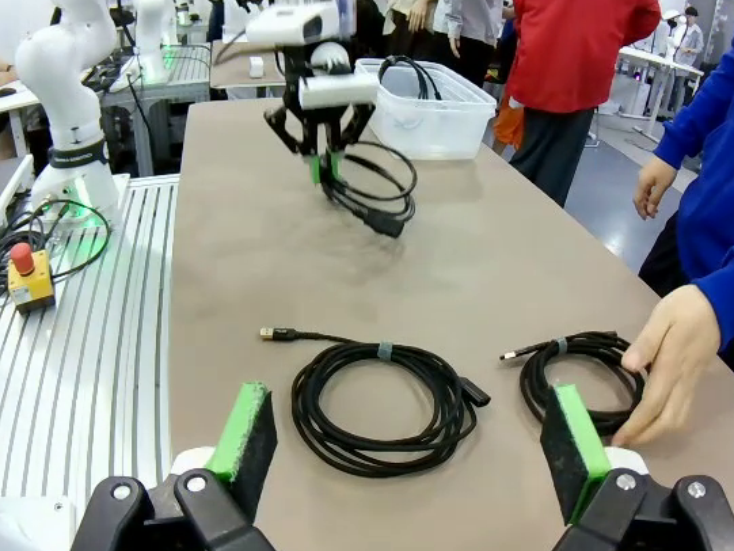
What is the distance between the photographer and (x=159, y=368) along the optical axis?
0.620 meters

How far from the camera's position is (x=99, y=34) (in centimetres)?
74.6

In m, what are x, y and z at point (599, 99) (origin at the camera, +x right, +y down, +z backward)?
(0.890, -0.681, -1.668)

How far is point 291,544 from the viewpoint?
30.9 cm

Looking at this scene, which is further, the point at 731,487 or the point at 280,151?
the point at 280,151

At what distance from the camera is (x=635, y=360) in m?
0.364

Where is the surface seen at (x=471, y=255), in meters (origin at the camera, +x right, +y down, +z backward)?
(0.134, -0.025, -0.624)

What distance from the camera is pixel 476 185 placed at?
0.799m

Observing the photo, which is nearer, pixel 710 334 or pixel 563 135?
pixel 710 334

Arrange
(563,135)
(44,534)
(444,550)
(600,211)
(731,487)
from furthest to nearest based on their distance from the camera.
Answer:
1. (600,211)
2. (563,135)
3. (44,534)
4. (731,487)
5. (444,550)

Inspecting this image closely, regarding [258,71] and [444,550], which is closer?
[444,550]

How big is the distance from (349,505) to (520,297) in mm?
327

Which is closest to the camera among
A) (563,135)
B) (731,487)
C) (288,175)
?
(731,487)

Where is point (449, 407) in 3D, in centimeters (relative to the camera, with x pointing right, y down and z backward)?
(7.0, 11.3, -40.5)

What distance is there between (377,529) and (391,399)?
0.417 feet

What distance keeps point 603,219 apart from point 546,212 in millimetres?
2228

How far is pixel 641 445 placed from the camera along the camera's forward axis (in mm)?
385

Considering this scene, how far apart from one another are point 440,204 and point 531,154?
1417 mm

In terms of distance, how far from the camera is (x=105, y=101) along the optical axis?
1.748 m

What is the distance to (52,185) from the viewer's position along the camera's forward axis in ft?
2.729

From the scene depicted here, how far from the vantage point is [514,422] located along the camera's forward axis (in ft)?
1.343

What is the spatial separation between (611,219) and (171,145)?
257.0cm

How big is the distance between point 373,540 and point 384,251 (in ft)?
1.223
